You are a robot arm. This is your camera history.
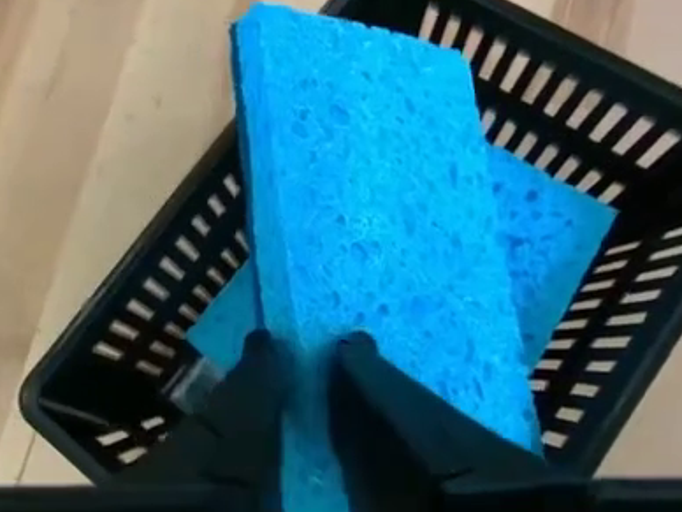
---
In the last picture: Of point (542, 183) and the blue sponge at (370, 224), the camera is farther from point (542, 183).
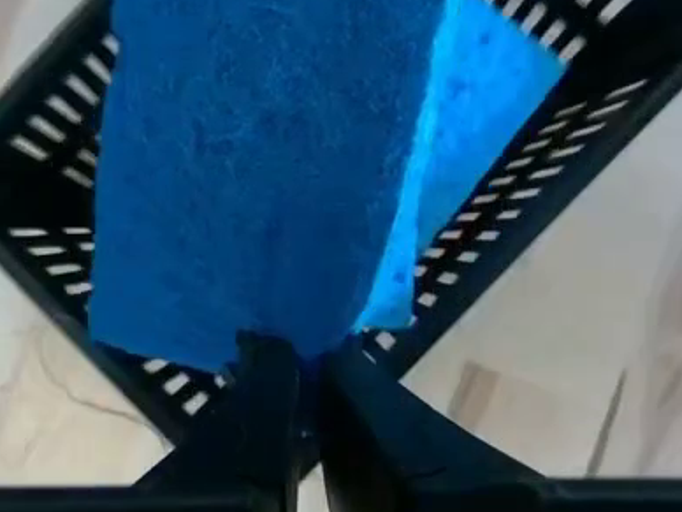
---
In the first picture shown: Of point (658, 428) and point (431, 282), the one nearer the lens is point (431, 282).
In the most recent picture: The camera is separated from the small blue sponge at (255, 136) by 3.8 in.
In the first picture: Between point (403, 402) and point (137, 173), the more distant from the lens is point (137, 173).
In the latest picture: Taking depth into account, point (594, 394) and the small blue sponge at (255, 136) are 5.5 in apart.
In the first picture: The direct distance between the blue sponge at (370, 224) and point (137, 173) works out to 4.6 in.
